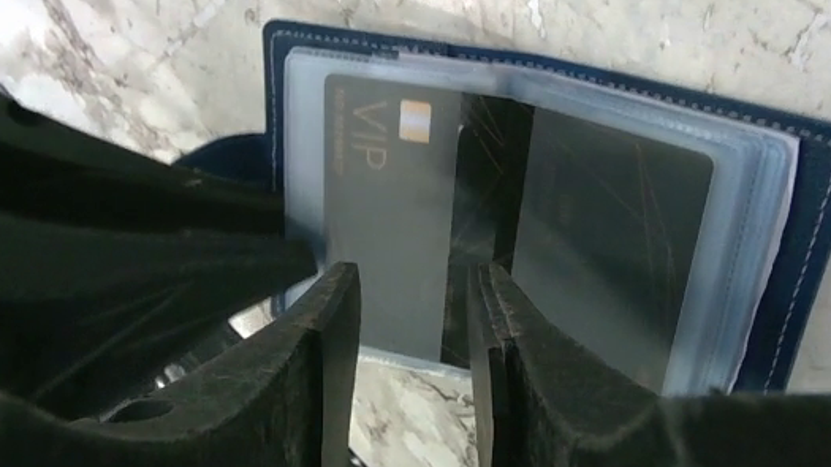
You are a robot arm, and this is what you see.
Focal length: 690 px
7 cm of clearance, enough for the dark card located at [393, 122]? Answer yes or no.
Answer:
Yes
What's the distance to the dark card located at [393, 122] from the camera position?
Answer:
~18.3 cm
